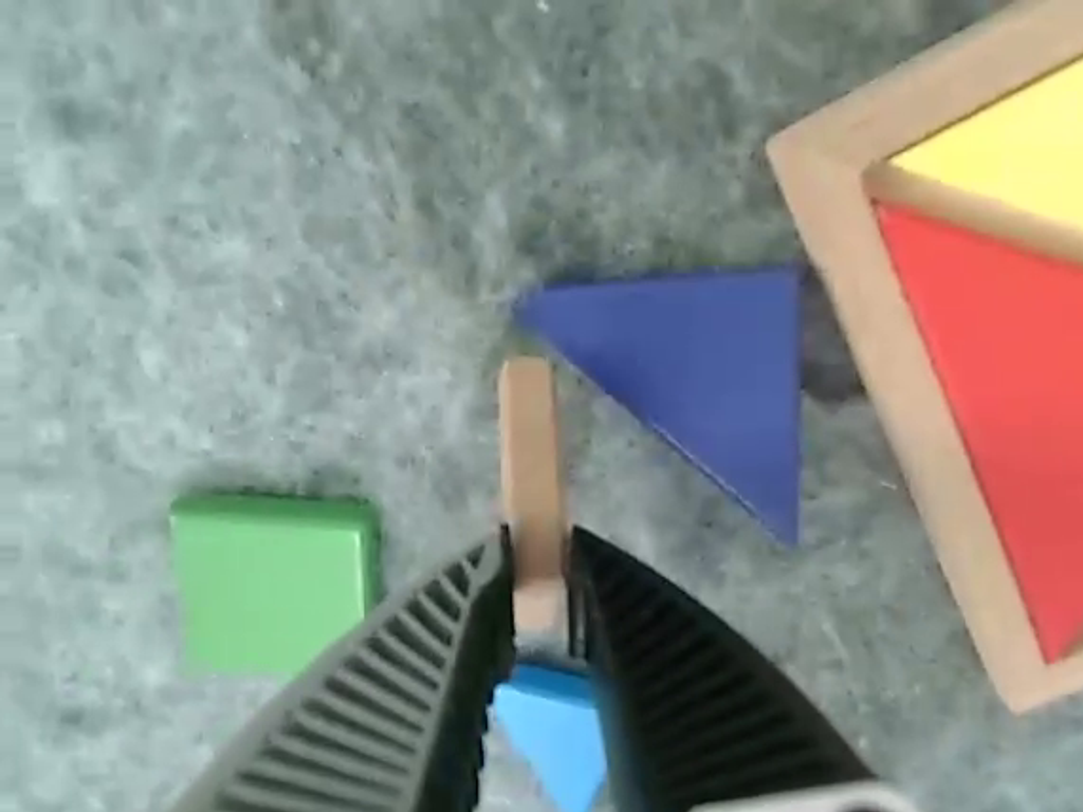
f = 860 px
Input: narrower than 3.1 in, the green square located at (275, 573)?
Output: Yes
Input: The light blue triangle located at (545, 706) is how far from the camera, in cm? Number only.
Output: 15.7
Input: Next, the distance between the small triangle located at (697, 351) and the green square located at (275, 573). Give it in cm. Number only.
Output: 7.9
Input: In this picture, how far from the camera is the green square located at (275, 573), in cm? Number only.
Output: 14.5
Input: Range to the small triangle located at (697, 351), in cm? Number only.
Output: 12.5
